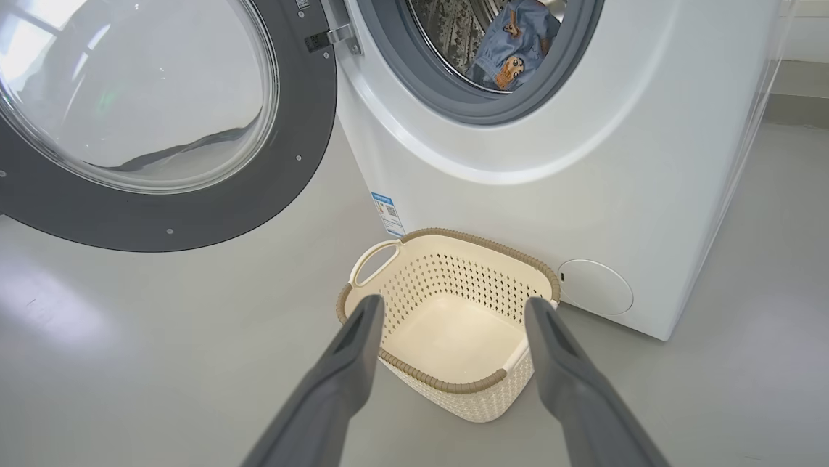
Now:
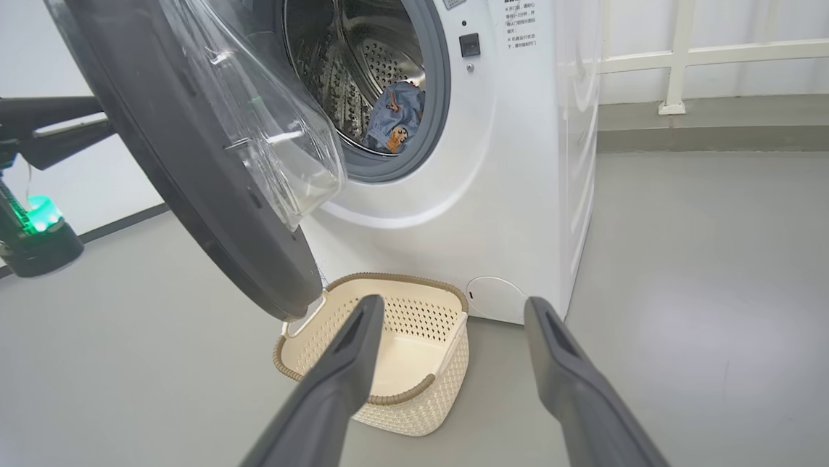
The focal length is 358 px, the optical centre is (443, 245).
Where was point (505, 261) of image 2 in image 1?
[618, 247]
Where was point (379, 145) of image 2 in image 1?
[486, 78]
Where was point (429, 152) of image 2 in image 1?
[551, 94]
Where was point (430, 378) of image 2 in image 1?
[500, 373]
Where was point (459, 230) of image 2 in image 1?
[567, 200]
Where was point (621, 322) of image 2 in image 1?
[748, 347]
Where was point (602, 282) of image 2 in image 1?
[731, 290]
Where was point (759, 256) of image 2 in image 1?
out of view
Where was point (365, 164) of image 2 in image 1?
[465, 100]
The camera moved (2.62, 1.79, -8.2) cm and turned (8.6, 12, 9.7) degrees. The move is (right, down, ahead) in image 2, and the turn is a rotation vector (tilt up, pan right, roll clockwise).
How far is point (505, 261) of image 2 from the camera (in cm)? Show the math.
Match in image 1: (618, 247)
Lens distortion: small
With the camera's turn undone = (618, 247) rotated by (-8.6, -12, -9.7) degrees = (536, 277)
Disparity in x = 536 - 505 = 31 px
Pixels from centre = 536 - 443 = 93 px
Depth = (focal length · move right - pixels from centre · move ahead) / disparity = (358 · 2.62 - 93 · (-8.2)) / 31 = (937.96 - (-762.6)) / 31 = 1700.56 / 31 = 54.9 cm
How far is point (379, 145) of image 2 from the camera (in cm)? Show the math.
Match in image 1: (486, 78)
Lens distortion: small
With the camera's turn undone = (486, 78) rotated by (-8.6, -12, -9.7) degrees = (388, 141)
Disparity in x = 388 - 379 = 9 px, too small to triangulate
Depth ≈ 63.3 cm
